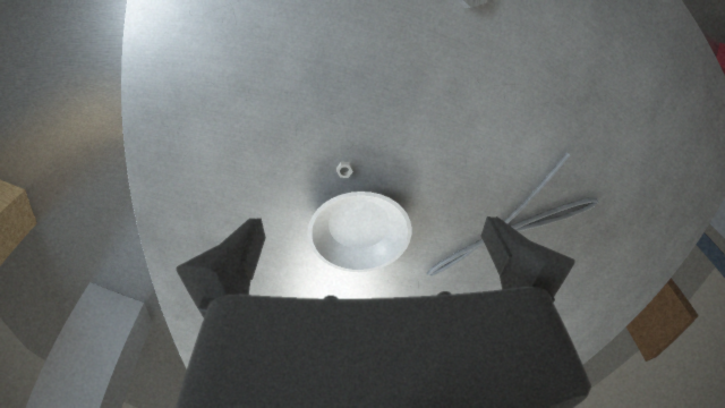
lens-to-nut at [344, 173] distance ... 203 millimetres.
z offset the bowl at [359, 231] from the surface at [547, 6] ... 89 millimetres.
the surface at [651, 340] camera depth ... 1263 millimetres.
